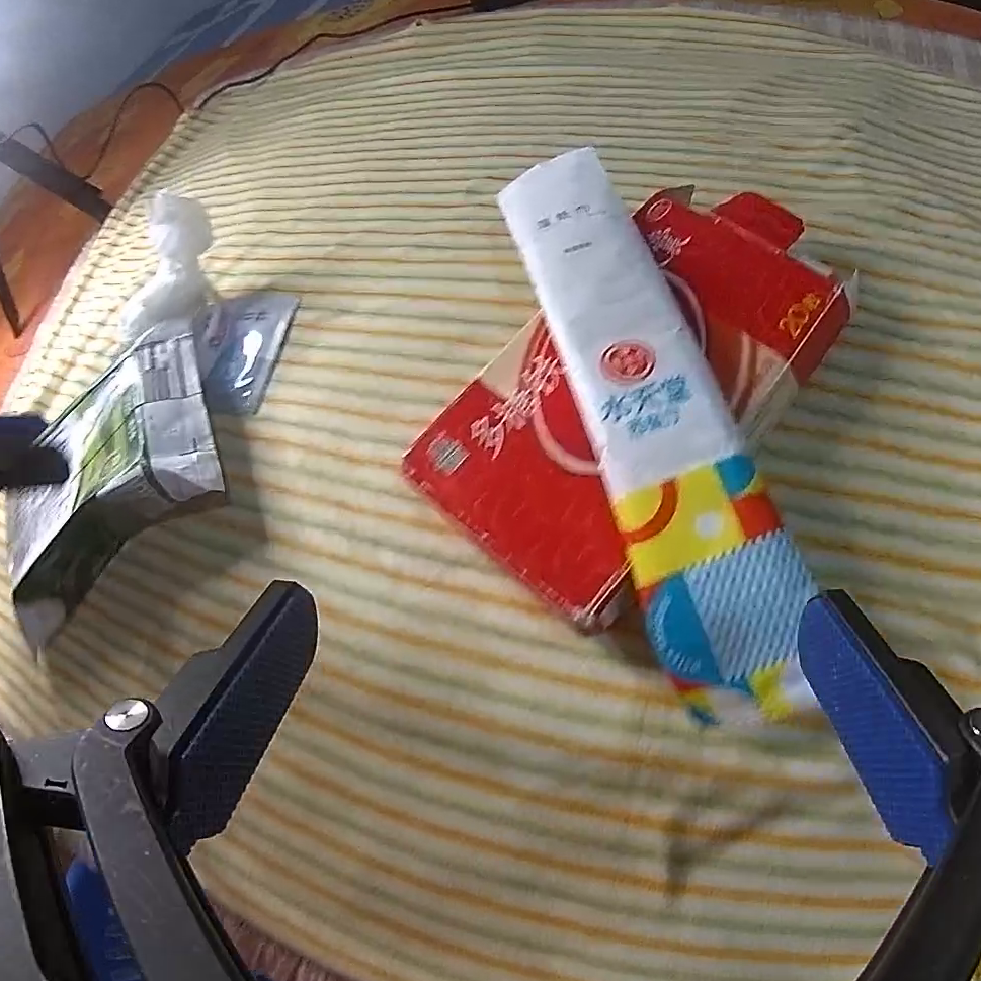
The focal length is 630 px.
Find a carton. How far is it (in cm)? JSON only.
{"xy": [123, 475], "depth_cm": 17.8}
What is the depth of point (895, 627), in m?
0.15
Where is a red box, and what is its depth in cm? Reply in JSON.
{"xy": [537, 467], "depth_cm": 17.8}
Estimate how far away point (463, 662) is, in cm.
17.3
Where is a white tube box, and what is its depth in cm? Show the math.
Pixel: (630, 396)
Edges: (596, 464), (733, 417)
Size in pixels = sqrt((733 - 596)^2 + (464 - 417)^2) = 145 px
Real size ≈ 3.8 cm
Depth = focal length * real size / size in pixels = 630 * 3.8 / 145 = 16.5 cm
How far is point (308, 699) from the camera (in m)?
0.17
